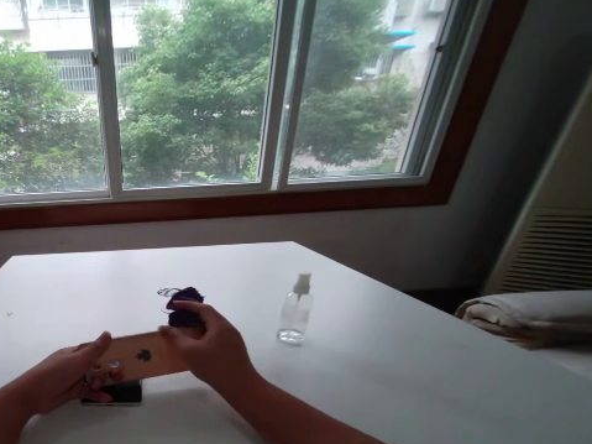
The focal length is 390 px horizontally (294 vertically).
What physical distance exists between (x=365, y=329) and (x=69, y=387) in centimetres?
49.2

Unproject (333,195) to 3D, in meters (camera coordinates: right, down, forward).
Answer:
(0.170, -0.166, 2.335)

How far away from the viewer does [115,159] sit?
1.674 metres

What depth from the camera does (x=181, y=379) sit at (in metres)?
0.455

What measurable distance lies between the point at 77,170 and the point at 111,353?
8.160 m

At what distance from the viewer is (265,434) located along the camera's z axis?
34.2cm

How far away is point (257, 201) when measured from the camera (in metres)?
2.140

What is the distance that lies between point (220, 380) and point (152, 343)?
0.111 metres

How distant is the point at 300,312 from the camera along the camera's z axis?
2.059ft

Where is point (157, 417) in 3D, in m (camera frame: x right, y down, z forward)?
(-0.132, 0.286, 0.374)

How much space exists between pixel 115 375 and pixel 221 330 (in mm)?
153

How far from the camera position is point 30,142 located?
24.039ft

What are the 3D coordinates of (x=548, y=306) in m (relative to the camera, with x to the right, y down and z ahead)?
(0.768, 0.393, 1.663)

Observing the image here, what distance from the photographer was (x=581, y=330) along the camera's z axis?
170.2 centimetres

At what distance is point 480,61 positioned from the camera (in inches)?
92.86

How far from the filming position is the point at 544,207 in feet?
7.609
